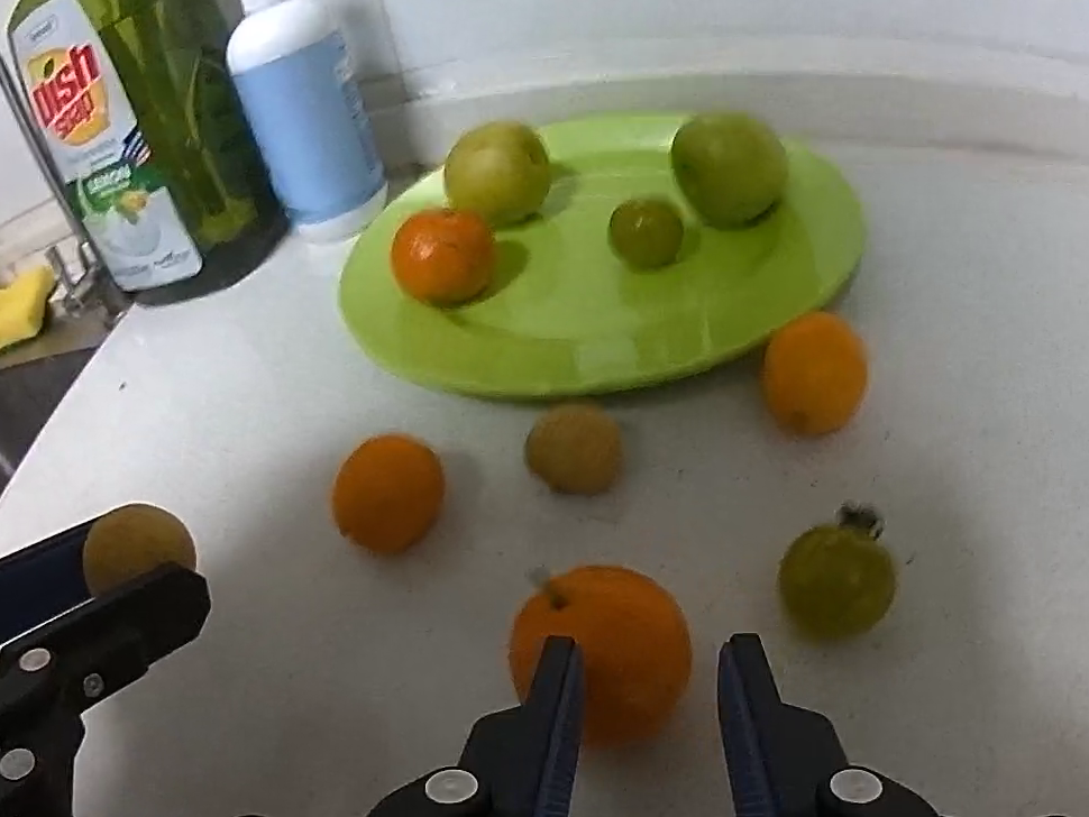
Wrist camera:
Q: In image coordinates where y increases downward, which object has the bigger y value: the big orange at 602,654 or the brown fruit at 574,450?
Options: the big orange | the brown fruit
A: the big orange
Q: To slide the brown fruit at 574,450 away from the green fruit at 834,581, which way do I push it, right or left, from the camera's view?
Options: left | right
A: left
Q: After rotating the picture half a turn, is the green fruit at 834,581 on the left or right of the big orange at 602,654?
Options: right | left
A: left
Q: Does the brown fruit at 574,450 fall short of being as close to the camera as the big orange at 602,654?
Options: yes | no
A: yes
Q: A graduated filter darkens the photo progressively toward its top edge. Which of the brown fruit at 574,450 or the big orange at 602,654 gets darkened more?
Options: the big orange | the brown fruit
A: the brown fruit
